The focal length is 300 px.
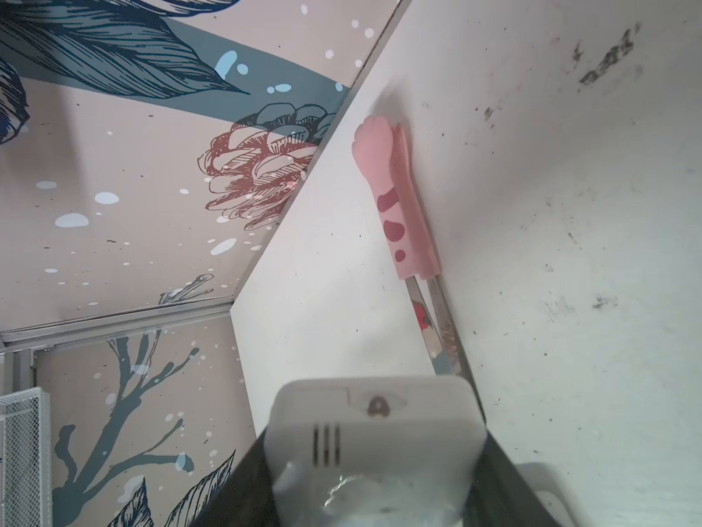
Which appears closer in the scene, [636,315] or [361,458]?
[361,458]

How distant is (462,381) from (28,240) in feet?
1.84

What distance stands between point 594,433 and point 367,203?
232mm

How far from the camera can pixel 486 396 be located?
8.13 inches

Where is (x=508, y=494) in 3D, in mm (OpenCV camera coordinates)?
(33, 46, 61)

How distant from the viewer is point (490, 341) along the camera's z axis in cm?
20.0

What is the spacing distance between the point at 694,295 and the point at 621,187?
54 millimetres

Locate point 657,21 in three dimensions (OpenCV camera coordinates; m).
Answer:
(0.136, -0.101, 0.119)

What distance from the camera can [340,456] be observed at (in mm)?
68

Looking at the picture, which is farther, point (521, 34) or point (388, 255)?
point (388, 255)

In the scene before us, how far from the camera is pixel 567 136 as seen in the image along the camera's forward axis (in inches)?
5.93

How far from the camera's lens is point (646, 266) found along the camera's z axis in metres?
0.13

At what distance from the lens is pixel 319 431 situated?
67 mm

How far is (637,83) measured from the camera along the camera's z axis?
126 mm

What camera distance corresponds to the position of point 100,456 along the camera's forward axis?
60.7 centimetres

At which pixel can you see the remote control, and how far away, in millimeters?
[374, 438], 67 millimeters

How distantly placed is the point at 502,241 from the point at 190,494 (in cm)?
77.4

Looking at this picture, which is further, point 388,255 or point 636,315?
point 388,255
